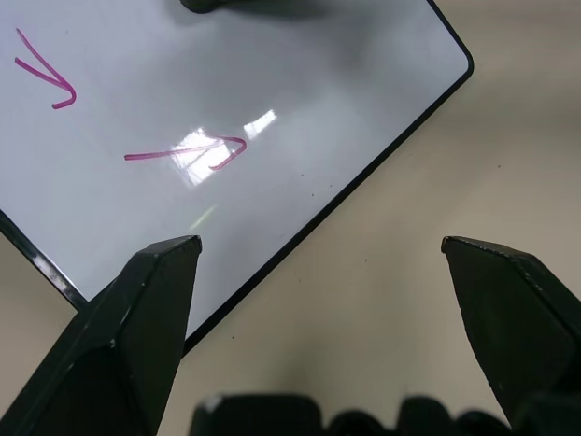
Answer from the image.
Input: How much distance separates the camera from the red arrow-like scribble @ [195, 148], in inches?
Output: 6.6 inches
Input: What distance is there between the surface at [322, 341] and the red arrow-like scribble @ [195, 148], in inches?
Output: 4.0 inches
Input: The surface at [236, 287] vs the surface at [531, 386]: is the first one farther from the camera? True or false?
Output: True
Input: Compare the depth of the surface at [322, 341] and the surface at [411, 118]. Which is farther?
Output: The surface at [411, 118]
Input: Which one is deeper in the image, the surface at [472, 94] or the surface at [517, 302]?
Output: The surface at [472, 94]
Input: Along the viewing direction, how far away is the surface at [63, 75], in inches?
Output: 6.0 inches
